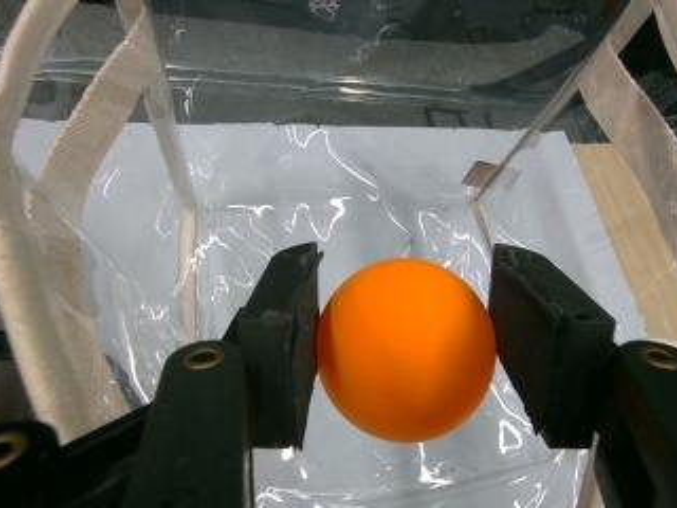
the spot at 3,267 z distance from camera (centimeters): 9
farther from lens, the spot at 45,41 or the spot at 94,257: spot at 94,257
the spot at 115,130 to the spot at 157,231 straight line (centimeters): 15
